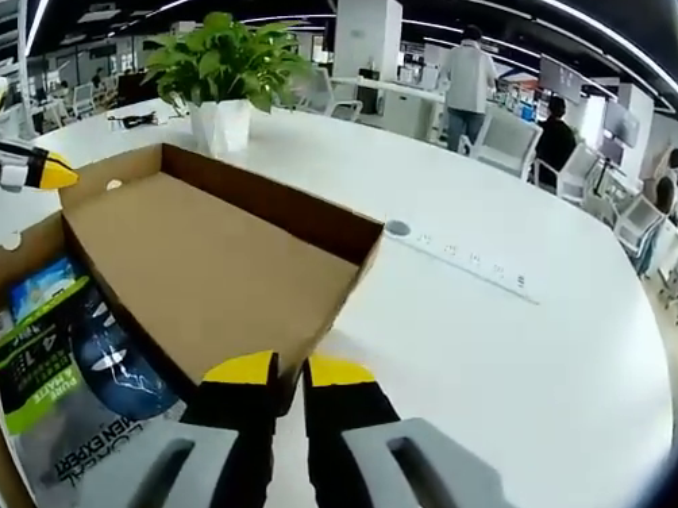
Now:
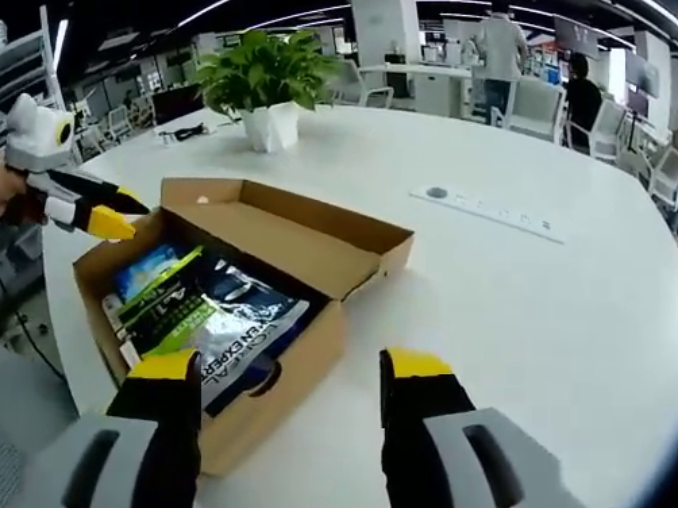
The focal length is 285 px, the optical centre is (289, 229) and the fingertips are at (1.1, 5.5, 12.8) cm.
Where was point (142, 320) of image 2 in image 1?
[9, 368]
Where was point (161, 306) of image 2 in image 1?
[29, 353]
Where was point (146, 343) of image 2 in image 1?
[10, 400]
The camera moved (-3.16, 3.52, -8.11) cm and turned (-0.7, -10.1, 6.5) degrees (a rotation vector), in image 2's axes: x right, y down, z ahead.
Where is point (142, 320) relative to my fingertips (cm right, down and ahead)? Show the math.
Same point in image 1: (9, 368)
Lens distortion: too large to triangulate
Estimated depth ≈ 22.5 cm
Right of the camera ≈ -13.3 cm
Down from the camera ≈ 8.3 cm
Offset = (right, down, depth) − fingertips = (-13.3, 8.3, 22.5) − (1.1, 5.5, 12.8) = (-14.4, 2.8, 9.7) cm
If I closed now, would that point be between the fingertips? no
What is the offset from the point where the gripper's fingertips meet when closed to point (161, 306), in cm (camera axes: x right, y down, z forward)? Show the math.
Same point in image 1: (29, 353)
Lens distortion: too large to triangulate
Estimated depth ≈ 23.5 cm
Right of the camera ≈ -11.7 cm
Down from the camera ≈ 7.0 cm
Offset = (right, down, depth) − fingertips = (-11.7, 7.0, 23.5) − (1.1, 5.5, 12.8) = (-12.8, 1.5, 10.7) cm
If I closed now, would that point be between the fingertips? no
